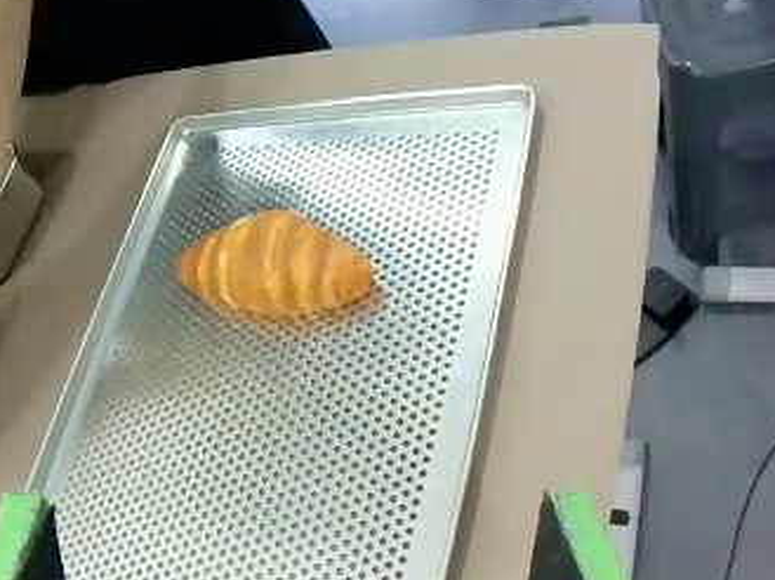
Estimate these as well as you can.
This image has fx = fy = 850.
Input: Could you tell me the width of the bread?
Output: Roughly 2.8 inches.
